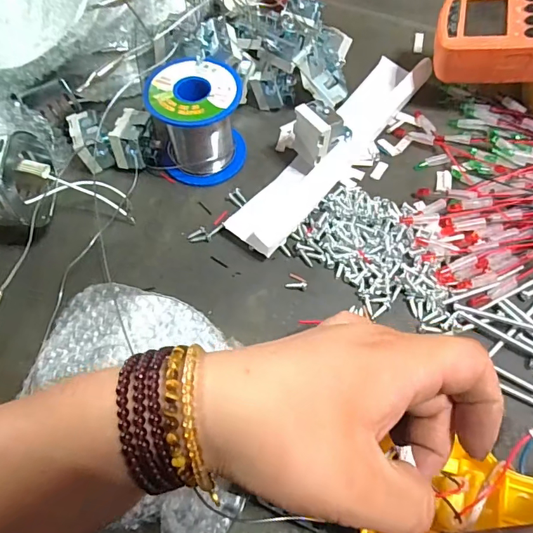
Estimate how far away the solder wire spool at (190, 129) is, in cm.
32.3
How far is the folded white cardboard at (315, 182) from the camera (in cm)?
33.4
